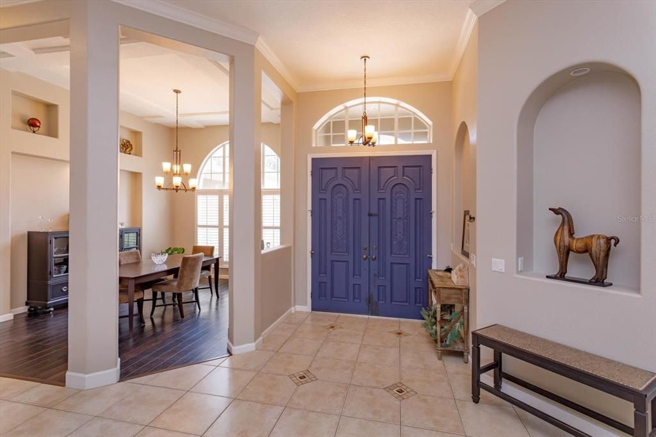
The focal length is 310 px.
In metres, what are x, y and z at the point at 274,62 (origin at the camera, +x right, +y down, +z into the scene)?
(-0.69, -2.00, 4.00)

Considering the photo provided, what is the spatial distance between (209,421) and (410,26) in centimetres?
403

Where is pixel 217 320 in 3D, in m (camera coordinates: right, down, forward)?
(-1.57, 1.45, 4.44)

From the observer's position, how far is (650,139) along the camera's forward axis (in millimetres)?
1901

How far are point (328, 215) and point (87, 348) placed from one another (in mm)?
3180

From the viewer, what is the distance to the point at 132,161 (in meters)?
6.58

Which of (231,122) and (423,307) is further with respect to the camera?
(423,307)

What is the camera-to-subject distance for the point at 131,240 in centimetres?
631

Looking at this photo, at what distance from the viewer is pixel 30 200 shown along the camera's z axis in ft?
16.0

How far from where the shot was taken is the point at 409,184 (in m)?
4.53

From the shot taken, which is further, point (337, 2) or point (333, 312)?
point (333, 312)

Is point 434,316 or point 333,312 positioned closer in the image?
point 434,316

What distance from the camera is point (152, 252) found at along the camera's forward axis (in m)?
7.06

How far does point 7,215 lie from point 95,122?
10.6ft

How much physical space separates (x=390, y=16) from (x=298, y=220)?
9.56ft

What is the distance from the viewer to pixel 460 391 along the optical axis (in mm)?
2680

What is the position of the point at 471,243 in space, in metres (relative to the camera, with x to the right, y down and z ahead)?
(1.46, 0.25, 3.19)

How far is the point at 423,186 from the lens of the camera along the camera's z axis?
448 cm

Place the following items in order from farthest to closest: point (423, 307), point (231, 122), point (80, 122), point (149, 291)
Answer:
point (149, 291) > point (423, 307) > point (231, 122) > point (80, 122)

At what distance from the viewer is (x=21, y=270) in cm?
468

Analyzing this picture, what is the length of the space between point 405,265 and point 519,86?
2.69 metres

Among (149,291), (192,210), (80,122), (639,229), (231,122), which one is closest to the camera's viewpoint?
(639,229)

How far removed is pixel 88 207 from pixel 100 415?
5.36 ft
